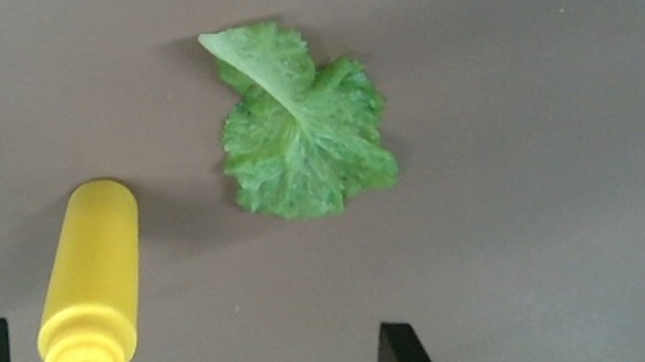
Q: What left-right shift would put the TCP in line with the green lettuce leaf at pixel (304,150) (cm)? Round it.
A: right: 6 centimetres
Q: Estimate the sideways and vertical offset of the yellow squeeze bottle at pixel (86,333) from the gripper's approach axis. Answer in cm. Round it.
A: left: 6 centimetres / down: 6 centimetres
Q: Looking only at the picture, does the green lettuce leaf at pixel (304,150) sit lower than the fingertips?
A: no
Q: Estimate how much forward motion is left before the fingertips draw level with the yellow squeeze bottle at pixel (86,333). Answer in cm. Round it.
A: 13 centimetres
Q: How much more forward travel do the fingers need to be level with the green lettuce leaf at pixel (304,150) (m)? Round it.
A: 0.26 metres
